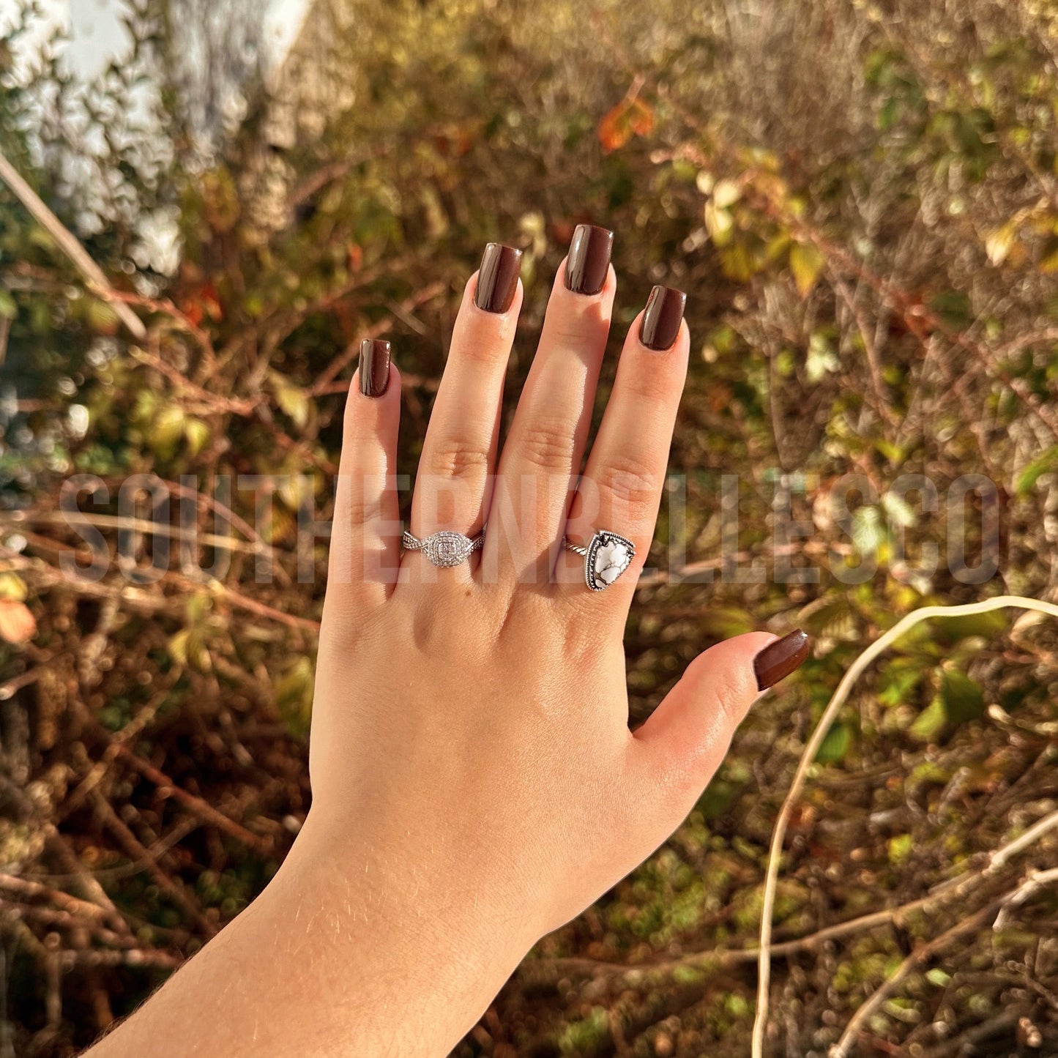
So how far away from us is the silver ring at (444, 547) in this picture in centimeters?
I'd estimate 22.9 cm.
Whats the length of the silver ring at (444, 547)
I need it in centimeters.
2.0 cm, roughly.
